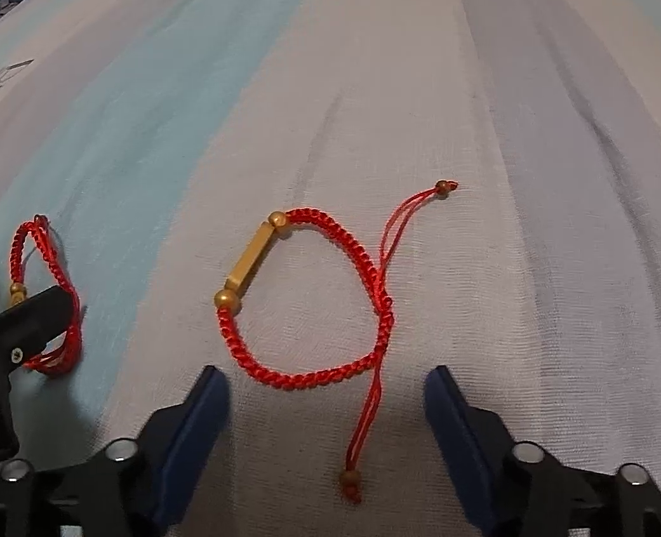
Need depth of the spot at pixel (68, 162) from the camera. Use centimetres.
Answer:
Its depth is about 18.8 centimetres.
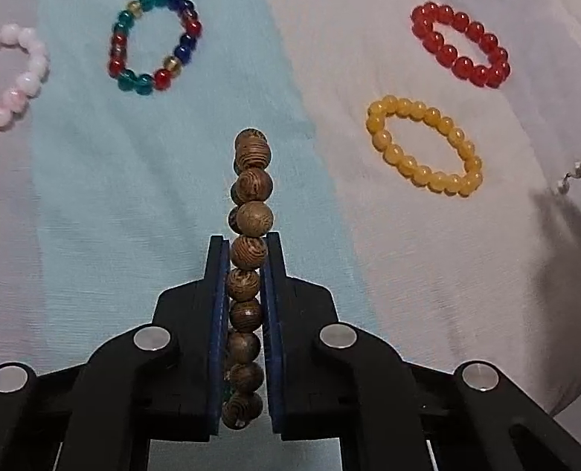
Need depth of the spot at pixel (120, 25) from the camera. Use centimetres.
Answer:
Its depth is about 22.2 centimetres.
